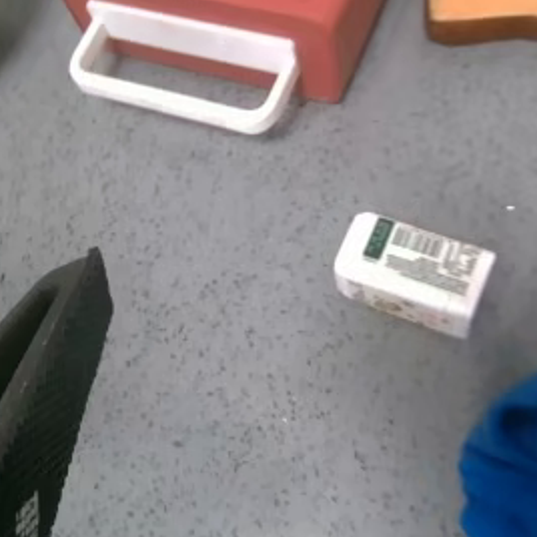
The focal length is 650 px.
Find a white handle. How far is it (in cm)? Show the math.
Position in the image: (203, 41)
Edges: (172, 115), (196, 20)
Size in pixels = √((196 - 172)² + (115 - 20)²) = 98 px
True size ≈ 6.3 cm
Depth = focal length · true size / size in pixels = 650 · 6.3 / 98 = 41.8 cm
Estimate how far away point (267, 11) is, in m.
0.38
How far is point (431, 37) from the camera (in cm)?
44.0
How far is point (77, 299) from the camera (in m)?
0.11
